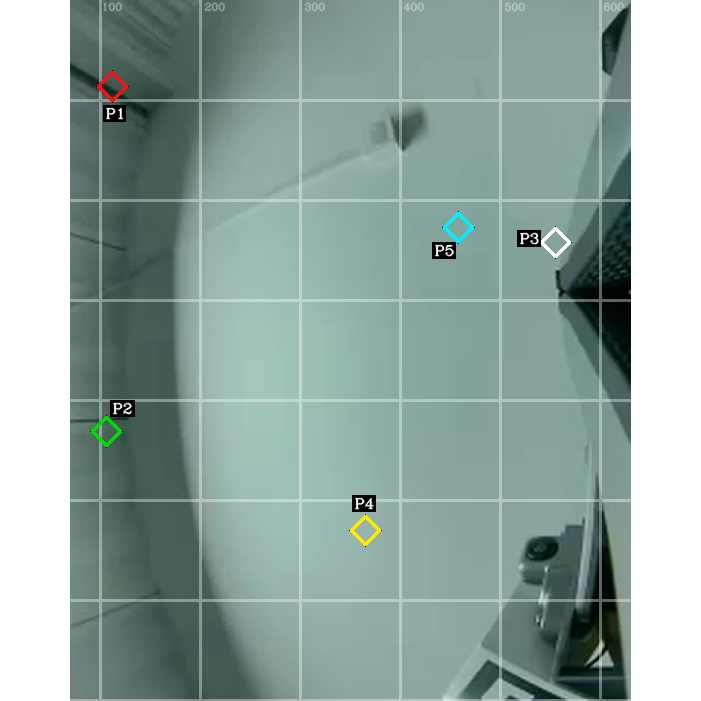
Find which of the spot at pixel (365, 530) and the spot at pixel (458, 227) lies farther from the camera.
The spot at pixel (365, 530)
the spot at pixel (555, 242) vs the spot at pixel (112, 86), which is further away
The spot at pixel (112, 86)
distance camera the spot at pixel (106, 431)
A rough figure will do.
1140 mm
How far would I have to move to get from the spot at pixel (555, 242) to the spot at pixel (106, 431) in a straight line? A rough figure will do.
1536 mm
